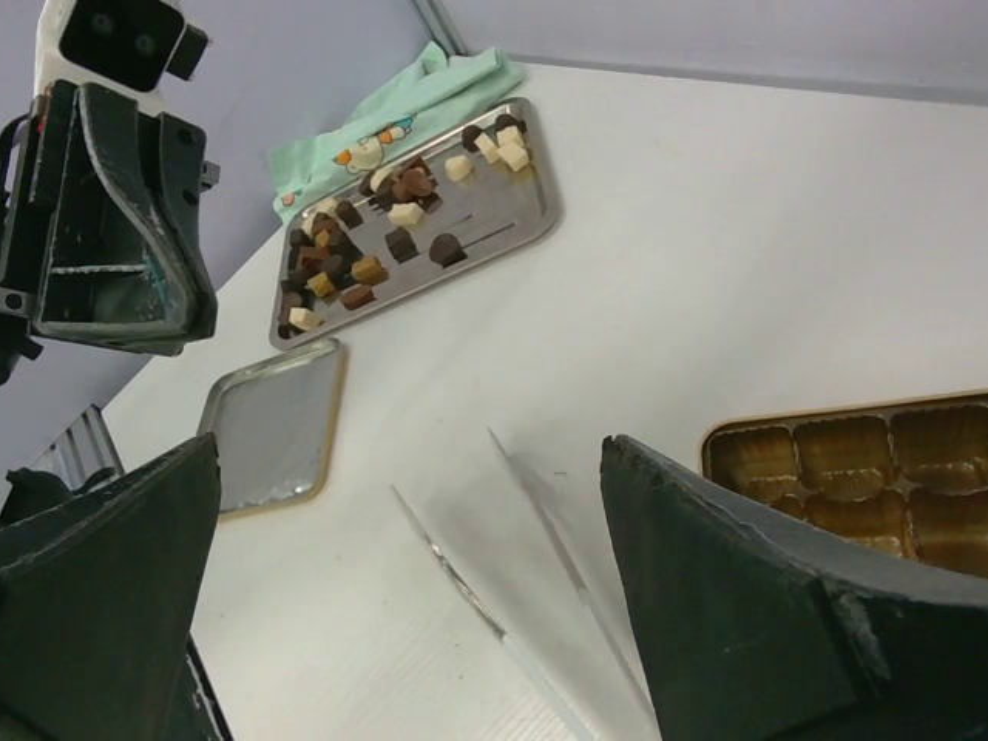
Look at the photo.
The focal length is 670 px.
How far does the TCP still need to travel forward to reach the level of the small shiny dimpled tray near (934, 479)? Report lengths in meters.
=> About 0.079 m along the axis.
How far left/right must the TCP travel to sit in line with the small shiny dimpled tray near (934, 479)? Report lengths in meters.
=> About 0.251 m to the right.
